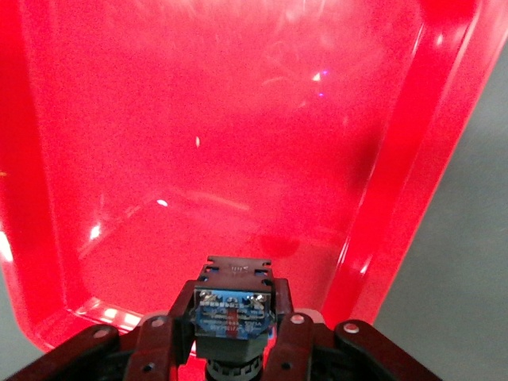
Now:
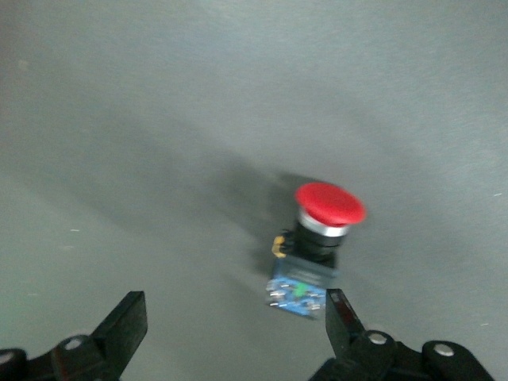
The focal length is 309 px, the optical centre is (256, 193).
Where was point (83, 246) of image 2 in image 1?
out of view
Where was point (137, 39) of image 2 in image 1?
out of view
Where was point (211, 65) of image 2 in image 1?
out of view
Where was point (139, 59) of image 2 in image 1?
out of view
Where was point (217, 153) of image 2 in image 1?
out of view
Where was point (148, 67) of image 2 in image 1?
out of view
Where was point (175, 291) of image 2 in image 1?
out of view
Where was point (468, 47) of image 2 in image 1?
out of view
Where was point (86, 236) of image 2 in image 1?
out of view
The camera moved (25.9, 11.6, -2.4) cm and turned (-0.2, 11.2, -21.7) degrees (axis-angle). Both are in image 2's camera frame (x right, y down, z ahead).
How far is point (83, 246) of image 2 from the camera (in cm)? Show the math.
In image 1: out of view, so can't triangulate
Estimated depth ≈ 23.3 cm
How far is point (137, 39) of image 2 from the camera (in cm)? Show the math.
In image 1: out of view, so can't triangulate
Estimated depth ≈ 17.6 cm
